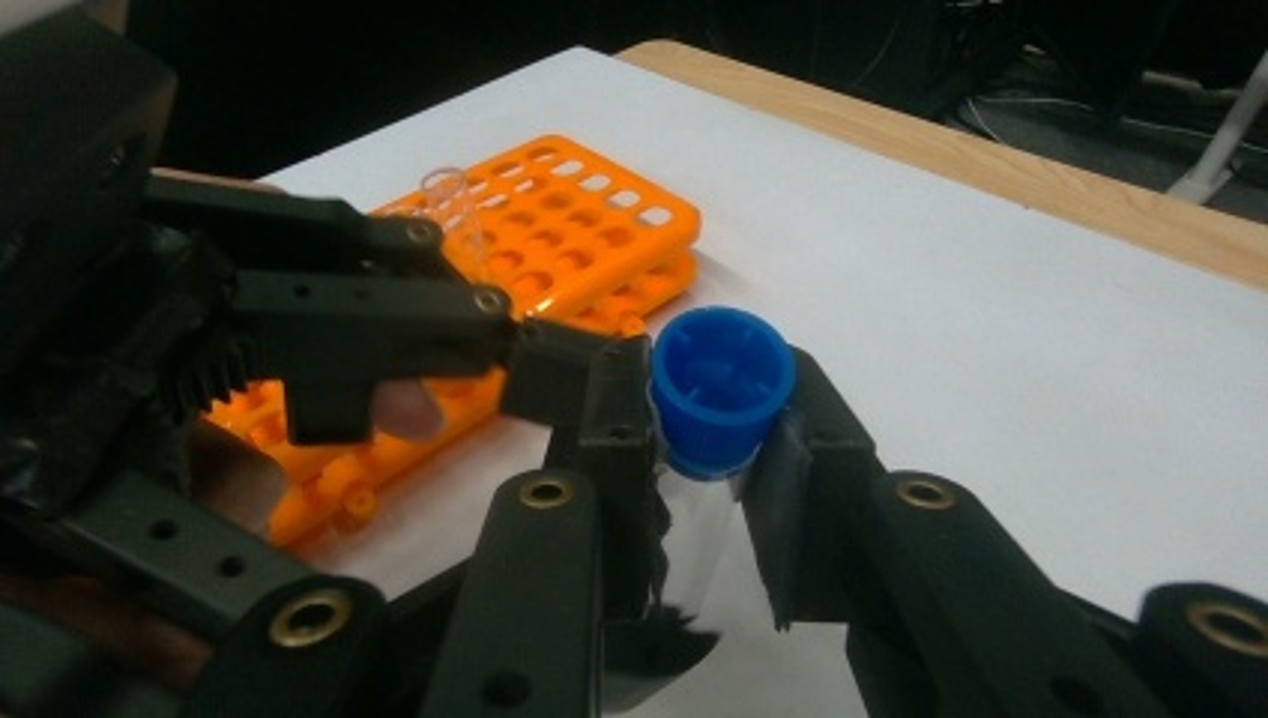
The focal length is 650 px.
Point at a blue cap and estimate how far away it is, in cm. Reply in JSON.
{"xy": [725, 375], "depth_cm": 9.5}
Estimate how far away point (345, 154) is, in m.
0.472
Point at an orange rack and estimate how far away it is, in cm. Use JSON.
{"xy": [587, 231], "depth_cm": 29.5}
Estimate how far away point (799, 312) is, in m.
0.317
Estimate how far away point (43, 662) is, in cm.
7.0
